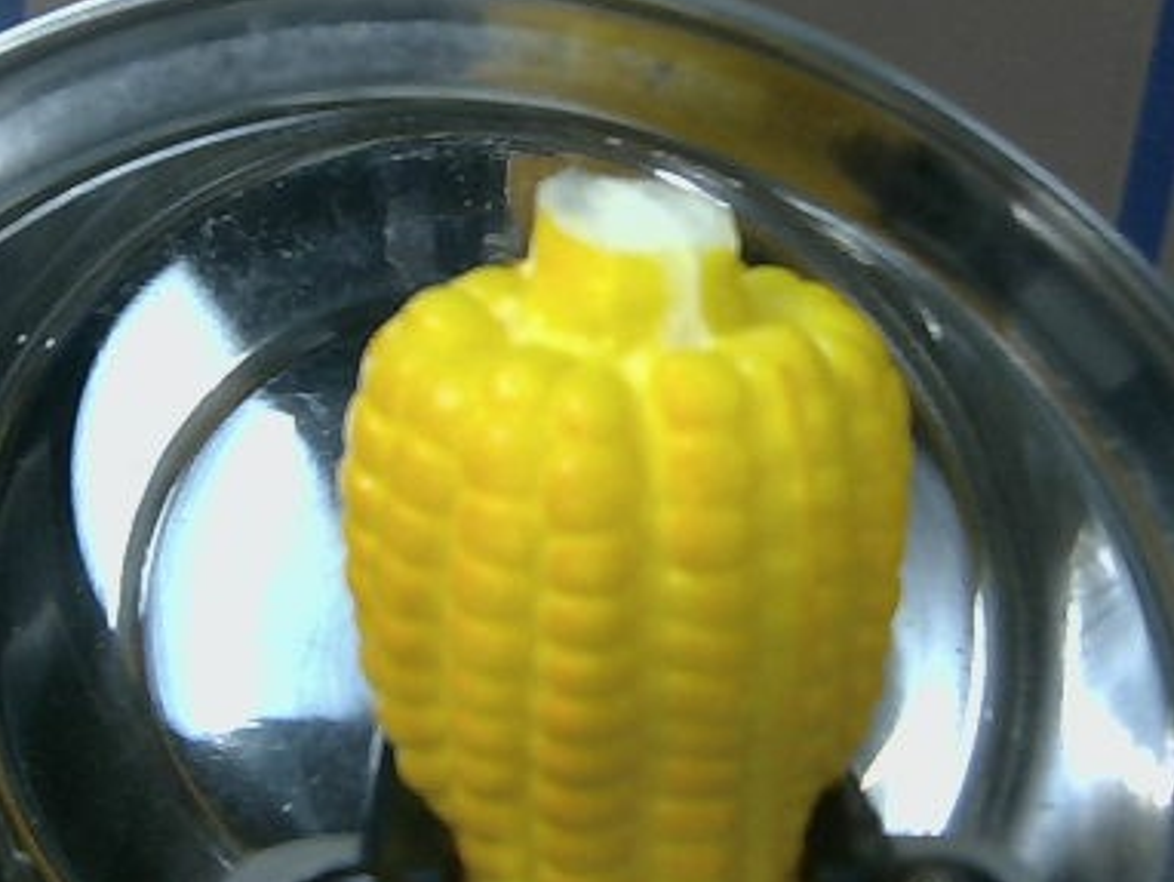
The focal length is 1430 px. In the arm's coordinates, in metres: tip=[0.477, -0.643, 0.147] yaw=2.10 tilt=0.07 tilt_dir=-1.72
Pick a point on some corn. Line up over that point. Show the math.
Corn: at (628, 444)
Where the gripper would land: (591, 482)
Error right in the image ≈ 0.002 m
Error up in the image ≈ 0.046 m
Image right, in the arm's axes = (cos(yaw), sin(yaw)) = (cos(2.10), sin(2.10)) = (-0.505, 0.863)
Image up, in the arm's axes = (-sin(yaw), cos(yaw)) = (-0.863, -0.505)
Move = error right * image right + error up * image up = 0.002 * (-0.505, 0.863) + 0.046 * (-0.863, -0.505) = (-0.041, -0.022) m
Target = tip + move = (0.477, -0.643) + (-0.041, -0.022) = (0.436, -0.665) m
Length of the move = sqrt((-0.041)^2 + (-0.022)^2) = 0.047 m
Lined up already (within 0.02 m)? 0.047 >= 0.02, so no
